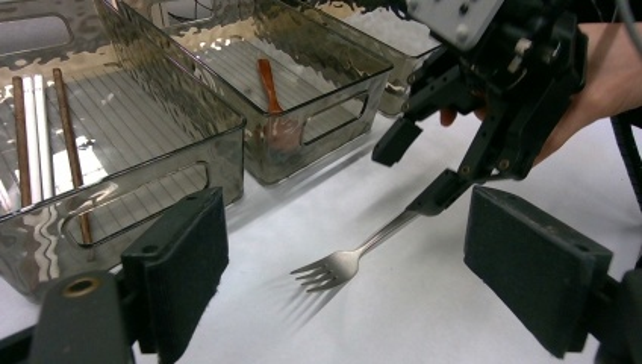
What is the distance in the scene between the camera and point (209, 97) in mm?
249

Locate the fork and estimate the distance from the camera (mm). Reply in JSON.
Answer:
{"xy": [341, 264], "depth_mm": 243}

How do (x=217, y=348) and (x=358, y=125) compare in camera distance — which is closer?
(x=217, y=348)

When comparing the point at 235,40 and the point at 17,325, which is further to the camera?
the point at 235,40

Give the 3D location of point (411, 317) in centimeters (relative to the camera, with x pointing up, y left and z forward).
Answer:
(-9.3, -6.2, 22.5)

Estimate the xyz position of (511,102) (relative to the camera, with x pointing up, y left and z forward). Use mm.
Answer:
(45, -107, 183)

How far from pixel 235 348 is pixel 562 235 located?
185 millimetres

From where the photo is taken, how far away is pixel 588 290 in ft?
0.211

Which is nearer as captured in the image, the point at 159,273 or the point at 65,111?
the point at 159,273

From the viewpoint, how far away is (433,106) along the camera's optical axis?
235mm

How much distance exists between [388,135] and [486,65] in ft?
0.282

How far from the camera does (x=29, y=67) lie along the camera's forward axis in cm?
33.0

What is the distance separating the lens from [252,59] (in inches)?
16.77

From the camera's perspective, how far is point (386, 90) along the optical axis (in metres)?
0.368

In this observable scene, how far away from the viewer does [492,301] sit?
243 millimetres

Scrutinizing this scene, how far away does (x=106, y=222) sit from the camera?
23.5 cm

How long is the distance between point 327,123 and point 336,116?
0.065 ft

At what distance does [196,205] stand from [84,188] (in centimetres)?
11.7
